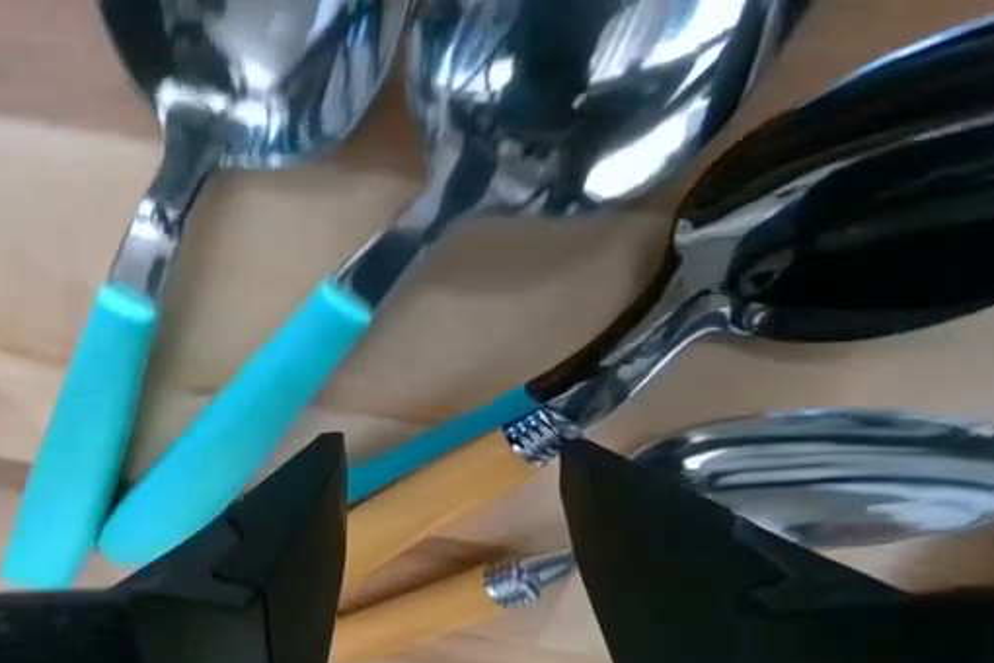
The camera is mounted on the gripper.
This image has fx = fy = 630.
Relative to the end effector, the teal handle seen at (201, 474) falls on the left.
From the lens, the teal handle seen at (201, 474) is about 12.8 centimetres away.
